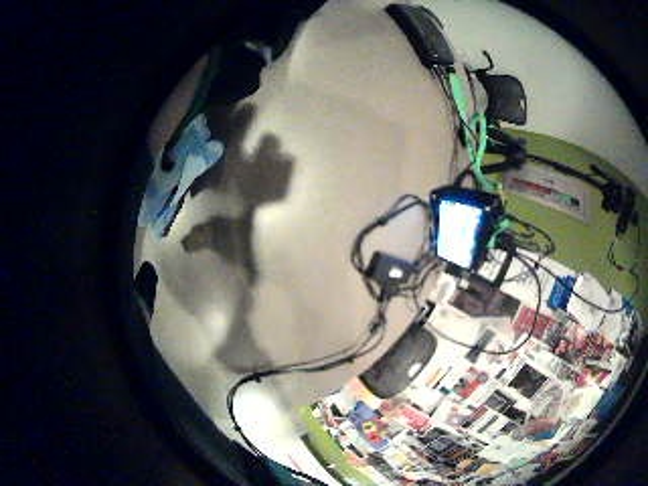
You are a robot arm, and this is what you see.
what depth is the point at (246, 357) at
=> 5.2 inches.
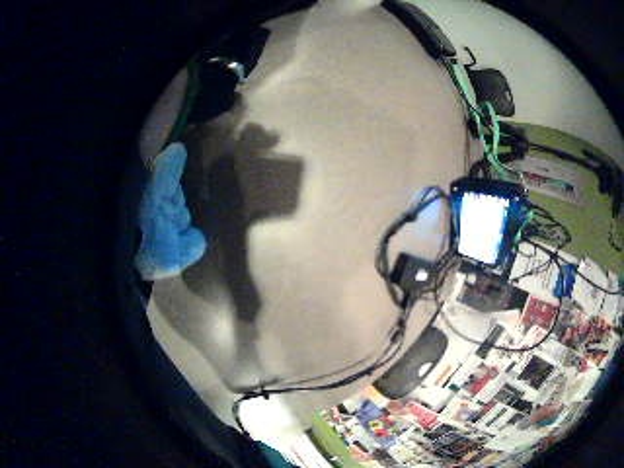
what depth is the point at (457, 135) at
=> 6.8 inches.
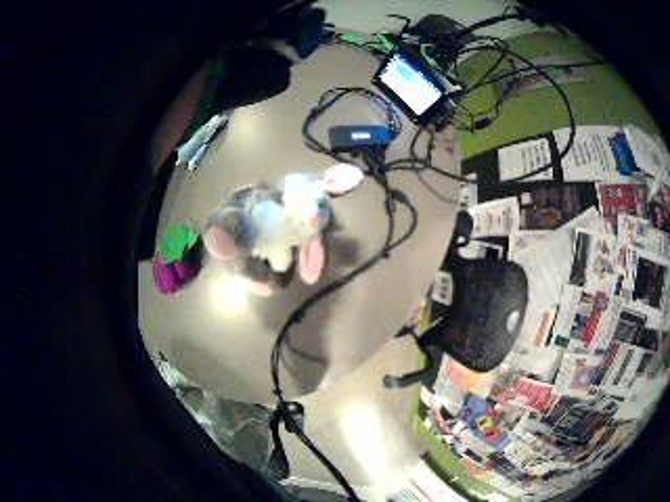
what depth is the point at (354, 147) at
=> 7.7 inches.
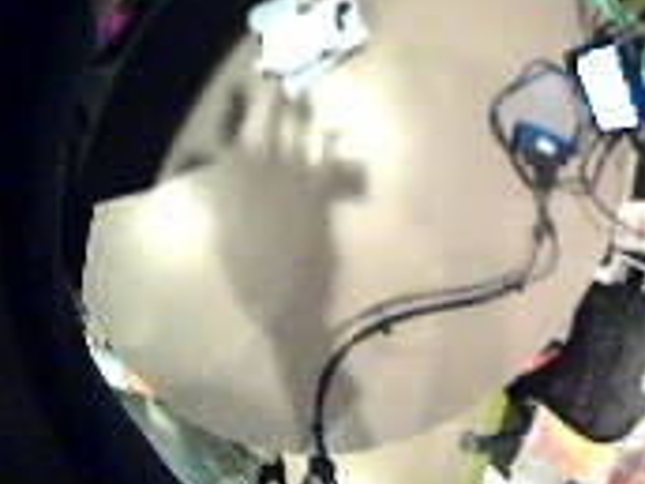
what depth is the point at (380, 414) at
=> 13.7 inches.
